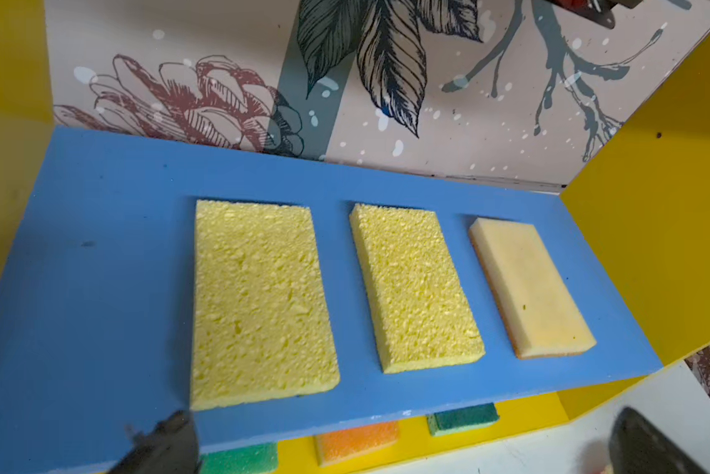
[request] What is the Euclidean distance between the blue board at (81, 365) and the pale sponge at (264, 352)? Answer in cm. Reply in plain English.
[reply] A straight line from the blue board at (81, 365) to the pale sponge at (264, 352) would be 8.5 centimeters long.
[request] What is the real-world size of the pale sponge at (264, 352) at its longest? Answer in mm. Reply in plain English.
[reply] At full length, the pale sponge at (264, 352) measures close to 120 millimeters.
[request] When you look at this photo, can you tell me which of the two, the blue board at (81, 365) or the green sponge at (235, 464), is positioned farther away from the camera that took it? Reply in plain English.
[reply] Seen from the camera, of the blue board at (81, 365) and the green sponge at (235, 464) the further one is the green sponge.
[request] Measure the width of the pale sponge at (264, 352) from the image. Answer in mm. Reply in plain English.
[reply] Width-wise, the pale sponge at (264, 352) comes in at 75 millimeters.
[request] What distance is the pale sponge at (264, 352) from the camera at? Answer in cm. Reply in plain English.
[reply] The estimated depth of the pale sponge at (264, 352) from the camera is 23.1 centimeters.
